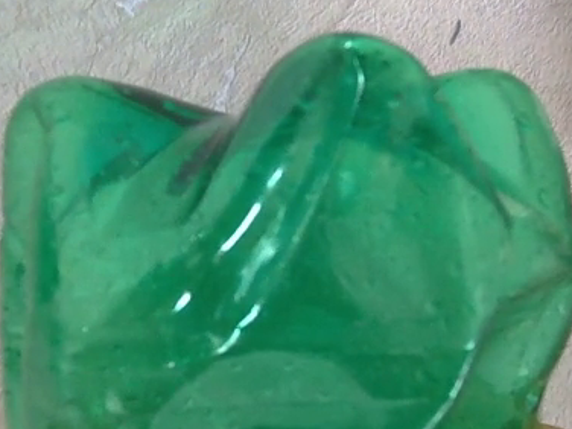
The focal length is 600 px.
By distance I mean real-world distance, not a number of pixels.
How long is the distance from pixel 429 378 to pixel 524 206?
2.4 cm

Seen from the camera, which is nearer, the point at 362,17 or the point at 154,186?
the point at 154,186

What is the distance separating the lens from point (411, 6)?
0.347 feet

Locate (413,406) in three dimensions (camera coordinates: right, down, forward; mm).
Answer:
(13, 19, 59)

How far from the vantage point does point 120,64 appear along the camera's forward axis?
0.099m

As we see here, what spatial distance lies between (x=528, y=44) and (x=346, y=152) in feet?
0.203

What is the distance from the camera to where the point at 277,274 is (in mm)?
62

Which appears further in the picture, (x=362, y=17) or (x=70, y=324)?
(x=362, y=17)

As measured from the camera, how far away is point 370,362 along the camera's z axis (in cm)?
6.0

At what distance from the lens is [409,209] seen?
0.065 m

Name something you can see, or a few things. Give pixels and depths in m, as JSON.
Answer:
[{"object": "green bottle", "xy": [279, 301], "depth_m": 0.061}]

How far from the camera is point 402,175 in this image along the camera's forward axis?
0.066 meters

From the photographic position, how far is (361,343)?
2.38 inches

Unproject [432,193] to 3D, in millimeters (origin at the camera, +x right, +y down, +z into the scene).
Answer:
(16, -2, 66)

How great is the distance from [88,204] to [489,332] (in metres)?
0.045

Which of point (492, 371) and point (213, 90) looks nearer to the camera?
point (492, 371)

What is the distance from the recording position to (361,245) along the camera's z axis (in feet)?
0.208

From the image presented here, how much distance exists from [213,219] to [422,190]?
23mm
